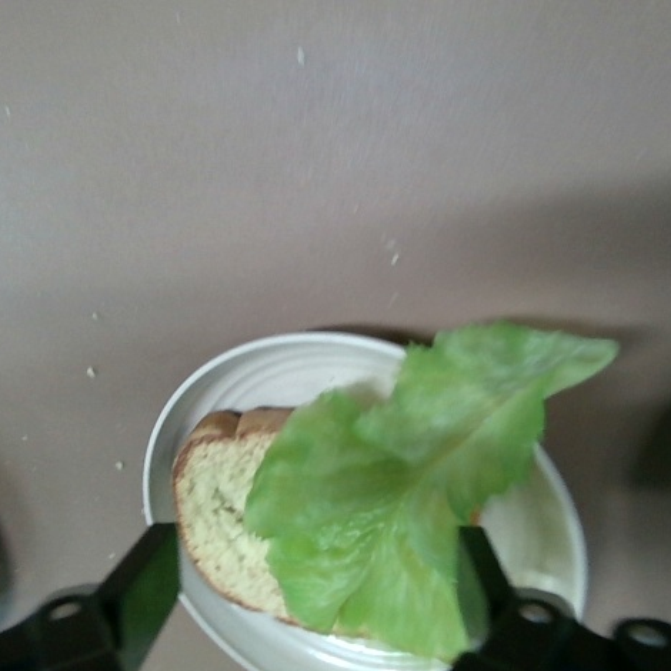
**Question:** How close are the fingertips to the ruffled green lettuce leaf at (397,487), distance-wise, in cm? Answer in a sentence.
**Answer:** From the fingertips, the distance to the ruffled green lettuce leaf at (397,487) comes to 3.2 centimeters.

